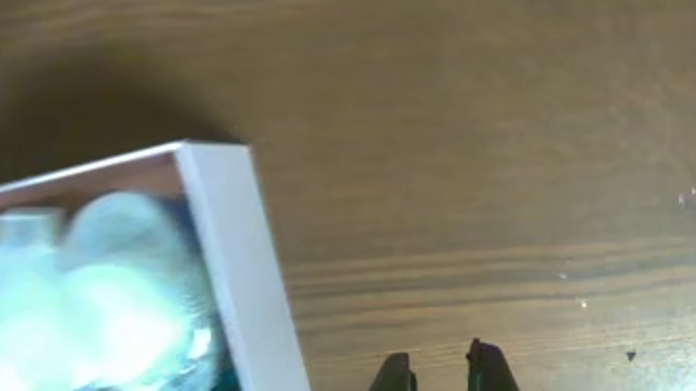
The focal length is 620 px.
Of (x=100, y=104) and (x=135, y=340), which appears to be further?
(x=100, y=104)

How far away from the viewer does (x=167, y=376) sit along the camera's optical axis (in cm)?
22.2

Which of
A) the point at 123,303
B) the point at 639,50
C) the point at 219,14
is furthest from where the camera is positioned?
the point at 219,14

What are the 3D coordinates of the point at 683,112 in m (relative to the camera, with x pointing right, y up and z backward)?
(0.172, 0.043, -0.300)

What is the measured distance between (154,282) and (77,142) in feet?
0.51

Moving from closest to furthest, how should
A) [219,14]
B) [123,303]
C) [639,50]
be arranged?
[123,303] < [639,50] < [219,14]

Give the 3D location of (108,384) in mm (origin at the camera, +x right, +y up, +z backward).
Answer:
(-73, -58, -203)

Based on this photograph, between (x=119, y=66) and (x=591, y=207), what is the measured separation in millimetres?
255

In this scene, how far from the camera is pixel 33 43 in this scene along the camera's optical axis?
337mm

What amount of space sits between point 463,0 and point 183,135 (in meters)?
0.16

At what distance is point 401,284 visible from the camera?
323 mm

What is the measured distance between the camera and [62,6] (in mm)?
334

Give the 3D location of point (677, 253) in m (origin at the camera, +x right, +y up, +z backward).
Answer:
(0.170, -0.030, -0.306)

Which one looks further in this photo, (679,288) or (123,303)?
(679,288)

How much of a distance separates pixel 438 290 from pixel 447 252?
2.0cm

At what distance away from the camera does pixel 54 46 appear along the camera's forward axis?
13.24 inches

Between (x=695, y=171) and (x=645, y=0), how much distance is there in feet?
0.30

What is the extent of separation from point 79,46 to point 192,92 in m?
0.06

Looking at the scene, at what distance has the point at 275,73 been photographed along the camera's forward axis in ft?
1.06

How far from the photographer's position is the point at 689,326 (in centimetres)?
30.8

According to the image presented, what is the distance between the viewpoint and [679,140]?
0.30m

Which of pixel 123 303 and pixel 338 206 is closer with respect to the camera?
pixel 123 303

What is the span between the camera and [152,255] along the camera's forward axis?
224 millimetres
